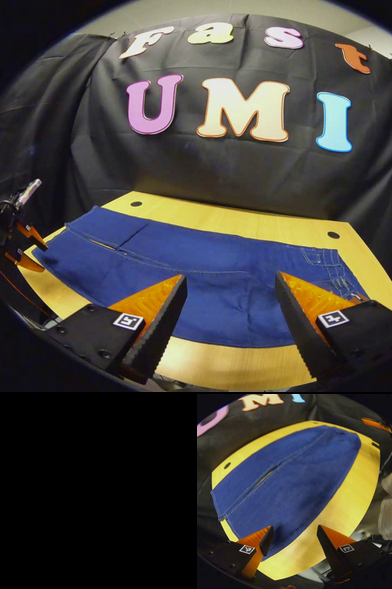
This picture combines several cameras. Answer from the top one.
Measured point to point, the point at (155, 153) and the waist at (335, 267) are 822 millimetres apart.
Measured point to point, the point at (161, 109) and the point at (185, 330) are 818 millimetres apart.
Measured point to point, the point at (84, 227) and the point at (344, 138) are 1069 millimetres apart.
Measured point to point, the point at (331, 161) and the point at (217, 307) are 702 millimetres apart.
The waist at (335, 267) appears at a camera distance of 321 millimetres.
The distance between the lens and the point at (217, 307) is 266 millimetres.
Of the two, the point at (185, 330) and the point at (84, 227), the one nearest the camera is the point at (185, 330).
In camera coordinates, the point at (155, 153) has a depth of 750 millimetres.
